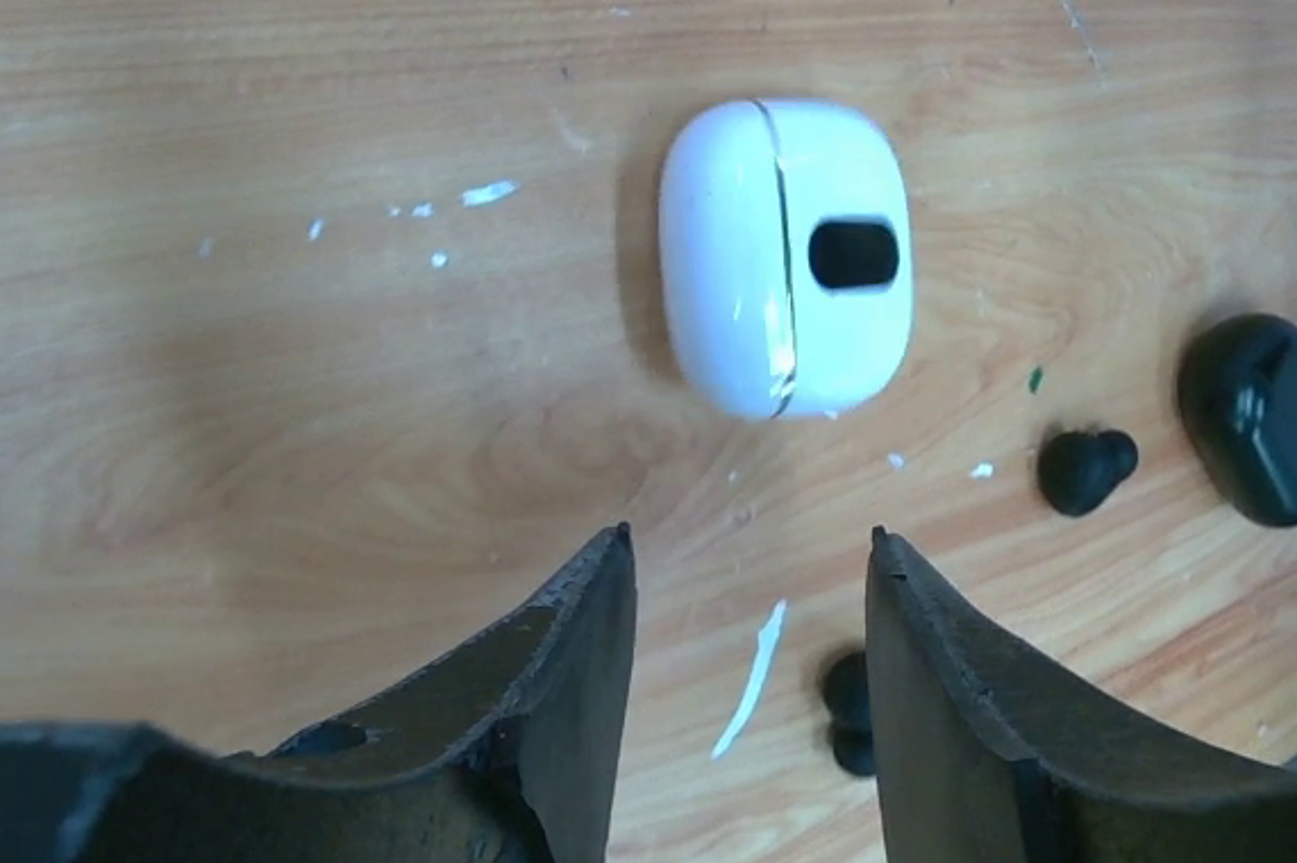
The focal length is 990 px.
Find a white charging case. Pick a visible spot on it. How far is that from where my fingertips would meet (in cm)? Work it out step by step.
Where the fingertips would meet: at (751, 554), depth ~ 14.9 cm
White charging case: at (787, 207), depth ~ 15.8 cm
Ahead = object depth - fingertip depth = 15.8 - 14.9 = 0.9 cm
Right of the fingertips ~ 0.6 cm
Down from the fingertips ~ -5.4 cm
Total distance = sqrt(ahead**2 + right**2 + down**2) = sqrt(0.9**2 + 0.6**2 + (-5.4)**2) = 5.5 cm
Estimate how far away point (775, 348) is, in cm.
16.3
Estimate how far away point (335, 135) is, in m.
0.142
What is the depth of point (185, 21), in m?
0.130
